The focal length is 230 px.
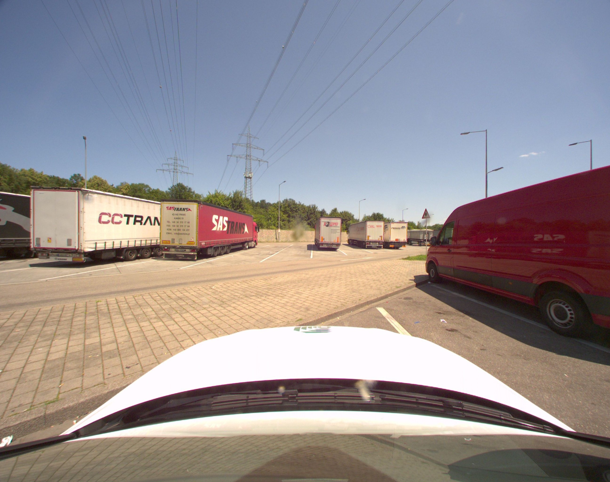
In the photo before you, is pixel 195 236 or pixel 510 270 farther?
pixel 195 236

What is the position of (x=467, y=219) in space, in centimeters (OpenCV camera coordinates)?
(429, -53, 618)

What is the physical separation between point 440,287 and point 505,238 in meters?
2.92

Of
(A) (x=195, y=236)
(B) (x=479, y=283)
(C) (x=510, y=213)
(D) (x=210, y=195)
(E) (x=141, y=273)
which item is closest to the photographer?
(C) (x=510, y=213)

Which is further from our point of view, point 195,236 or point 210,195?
point 210,195

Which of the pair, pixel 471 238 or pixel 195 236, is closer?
pixel 471 238

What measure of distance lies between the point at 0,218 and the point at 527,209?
77.1ft

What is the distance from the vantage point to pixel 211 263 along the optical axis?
1463 cm

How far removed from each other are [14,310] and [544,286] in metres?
9.89

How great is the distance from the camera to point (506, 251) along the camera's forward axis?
4690 mm

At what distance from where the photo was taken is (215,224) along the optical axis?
17.8 m

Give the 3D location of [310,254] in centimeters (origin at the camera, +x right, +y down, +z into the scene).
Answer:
(11, 142, 2225)

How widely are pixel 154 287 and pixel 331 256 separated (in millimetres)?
15528

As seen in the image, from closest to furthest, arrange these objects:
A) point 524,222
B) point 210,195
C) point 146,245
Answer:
point 524,222
point 146,245
point 210,195

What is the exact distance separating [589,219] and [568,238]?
371mm

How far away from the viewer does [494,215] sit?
17.0 feet

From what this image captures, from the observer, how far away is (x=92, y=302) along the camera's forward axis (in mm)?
5019

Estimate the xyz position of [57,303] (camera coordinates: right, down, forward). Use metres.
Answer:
(-5.89, 1.48, 5.34)

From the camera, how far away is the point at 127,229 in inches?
558

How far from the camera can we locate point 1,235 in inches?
516

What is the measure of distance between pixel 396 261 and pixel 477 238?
832 cm

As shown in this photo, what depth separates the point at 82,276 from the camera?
9.88 meters

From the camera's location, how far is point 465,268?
6.12 metres
